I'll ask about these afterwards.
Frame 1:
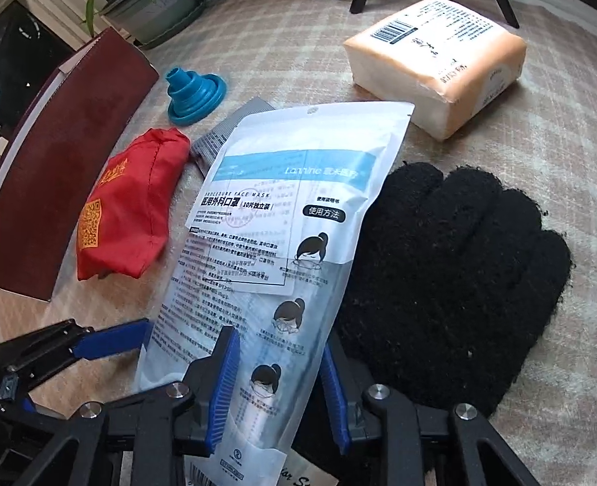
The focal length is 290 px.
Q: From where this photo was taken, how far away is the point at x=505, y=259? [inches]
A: ~3.7 inches
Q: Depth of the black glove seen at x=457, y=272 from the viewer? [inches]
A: ~3.8 inches
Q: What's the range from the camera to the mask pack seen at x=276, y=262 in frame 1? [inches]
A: ~5.0 inches
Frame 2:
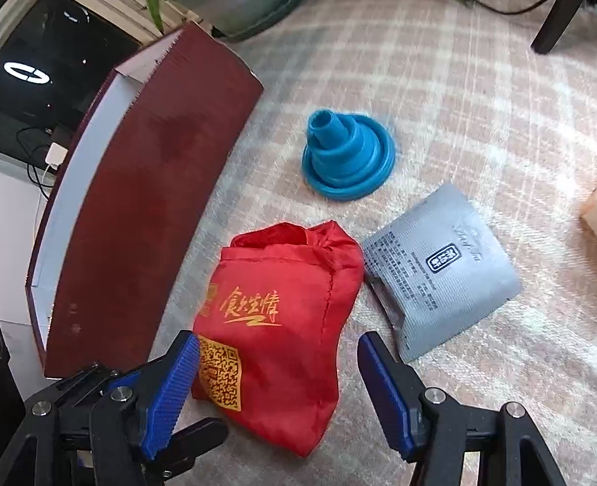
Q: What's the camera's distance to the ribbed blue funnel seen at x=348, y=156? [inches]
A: ~6.4 inches
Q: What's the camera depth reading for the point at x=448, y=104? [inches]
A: ~6.4 inches
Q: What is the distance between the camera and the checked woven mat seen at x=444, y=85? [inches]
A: ~6.5 inches
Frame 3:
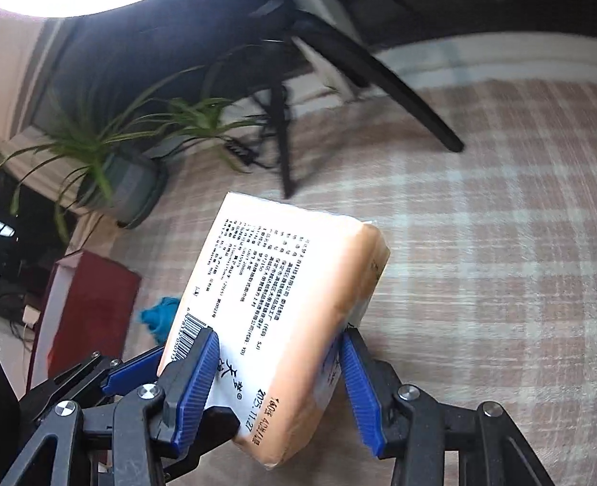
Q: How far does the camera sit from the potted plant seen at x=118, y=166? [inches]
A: ~15.1 inches
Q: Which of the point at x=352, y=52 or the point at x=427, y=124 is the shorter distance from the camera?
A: the point at x=352, y=52
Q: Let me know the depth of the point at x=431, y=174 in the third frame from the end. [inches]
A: ~4.9 inches
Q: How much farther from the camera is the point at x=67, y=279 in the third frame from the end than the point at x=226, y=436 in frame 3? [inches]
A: 5.2 inches
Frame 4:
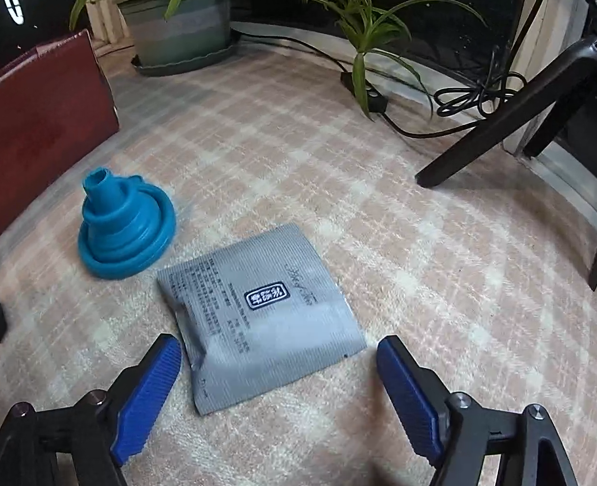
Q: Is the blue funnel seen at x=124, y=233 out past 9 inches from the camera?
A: nope
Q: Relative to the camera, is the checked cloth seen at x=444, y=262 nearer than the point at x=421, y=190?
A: yep
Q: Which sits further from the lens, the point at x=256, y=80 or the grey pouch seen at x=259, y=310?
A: the point at x=256, y=80
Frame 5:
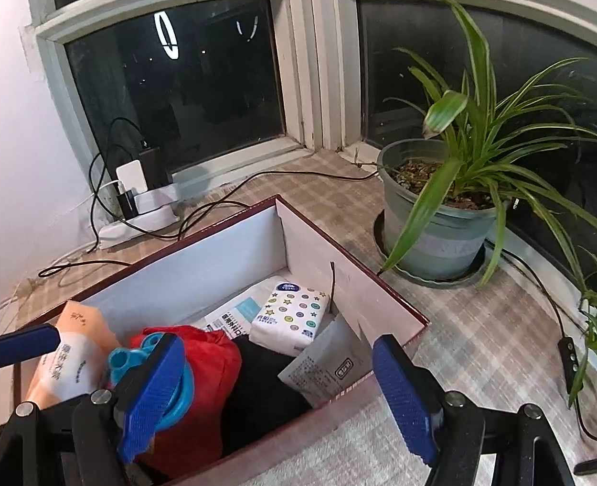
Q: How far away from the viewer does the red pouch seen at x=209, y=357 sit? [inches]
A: ~7.1 inches
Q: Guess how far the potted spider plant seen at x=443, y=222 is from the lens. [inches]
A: ~9.8 inches
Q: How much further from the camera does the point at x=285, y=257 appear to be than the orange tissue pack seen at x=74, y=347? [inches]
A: ~6.9 inches
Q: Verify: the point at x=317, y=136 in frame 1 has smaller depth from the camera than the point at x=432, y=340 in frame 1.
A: nope
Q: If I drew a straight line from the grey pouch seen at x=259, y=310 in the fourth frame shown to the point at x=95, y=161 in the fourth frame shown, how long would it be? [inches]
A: ~7.3 inches
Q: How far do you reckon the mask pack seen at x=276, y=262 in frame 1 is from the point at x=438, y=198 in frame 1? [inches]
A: ~2.9 inches
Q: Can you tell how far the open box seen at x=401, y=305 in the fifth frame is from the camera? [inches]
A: ~7.3 inches
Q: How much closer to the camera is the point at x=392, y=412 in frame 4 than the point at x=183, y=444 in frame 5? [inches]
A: 1.7 inches
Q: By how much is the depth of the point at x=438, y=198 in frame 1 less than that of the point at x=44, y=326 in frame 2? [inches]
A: 3.4 inches
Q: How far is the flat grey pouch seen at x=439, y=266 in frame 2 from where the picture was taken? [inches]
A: ~5.4 inches
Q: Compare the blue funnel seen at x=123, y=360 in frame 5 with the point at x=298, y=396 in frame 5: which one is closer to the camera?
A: the blue funnel seen at x=123, y=360 in frame 5
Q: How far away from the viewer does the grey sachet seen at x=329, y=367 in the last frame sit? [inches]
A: ~8.4 inches
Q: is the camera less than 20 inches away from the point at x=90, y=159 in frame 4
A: yep
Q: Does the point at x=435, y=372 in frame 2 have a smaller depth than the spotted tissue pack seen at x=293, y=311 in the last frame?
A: yep
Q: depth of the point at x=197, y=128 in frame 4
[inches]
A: ~8.2 inches
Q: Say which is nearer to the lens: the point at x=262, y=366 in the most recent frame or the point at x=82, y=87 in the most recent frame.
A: the point at x=262, y=366 in the most recent frame
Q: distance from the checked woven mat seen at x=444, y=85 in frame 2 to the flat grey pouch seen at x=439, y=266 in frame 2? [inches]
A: ~5.1 inches
